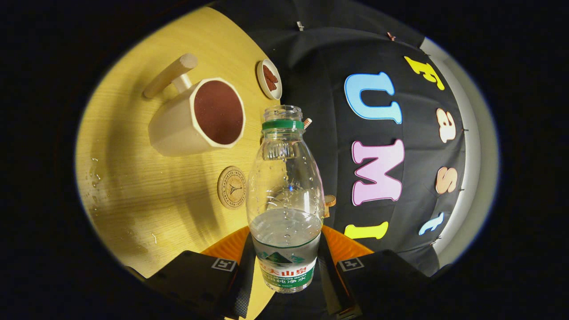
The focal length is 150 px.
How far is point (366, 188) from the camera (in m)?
0.631
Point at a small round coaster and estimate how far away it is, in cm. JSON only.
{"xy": [232, 182], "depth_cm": 26.2}
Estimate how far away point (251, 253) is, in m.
0.092
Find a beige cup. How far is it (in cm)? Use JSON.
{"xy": [196, 126], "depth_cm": 8.3}
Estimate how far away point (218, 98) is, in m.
0.126
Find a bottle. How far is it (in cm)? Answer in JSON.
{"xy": [285, 192], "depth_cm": 9.2}
